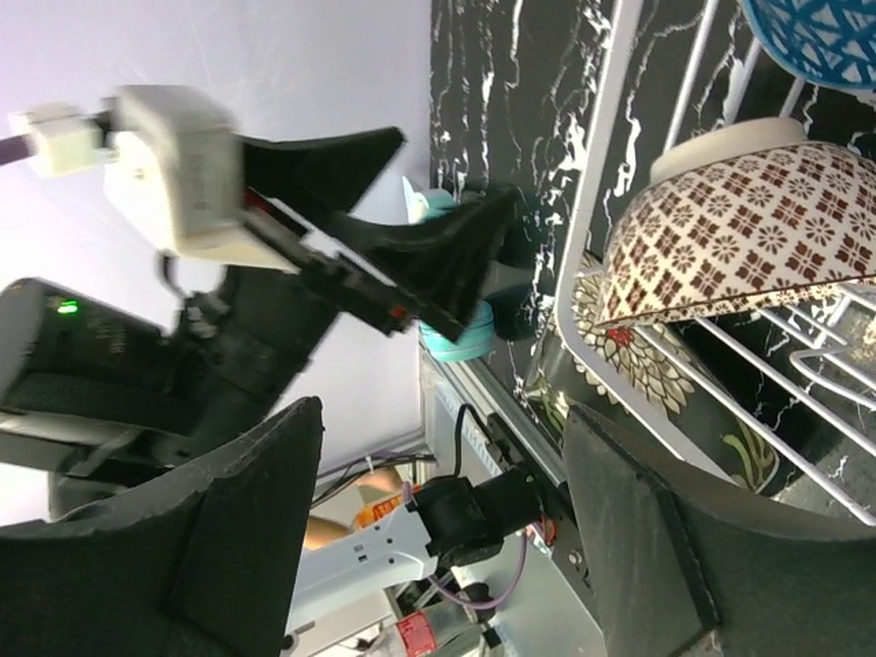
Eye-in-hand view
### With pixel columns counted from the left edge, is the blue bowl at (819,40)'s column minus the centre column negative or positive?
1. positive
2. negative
1.

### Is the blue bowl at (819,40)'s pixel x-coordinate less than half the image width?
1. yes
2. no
2.

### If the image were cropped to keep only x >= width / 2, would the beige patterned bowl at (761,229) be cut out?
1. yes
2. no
2.

